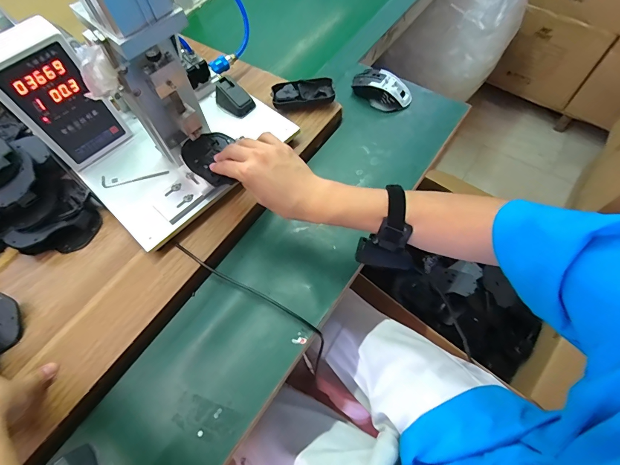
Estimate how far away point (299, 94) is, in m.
0.590
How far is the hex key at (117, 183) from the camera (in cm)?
52.7
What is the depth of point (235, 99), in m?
0.553
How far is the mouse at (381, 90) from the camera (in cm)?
63.4
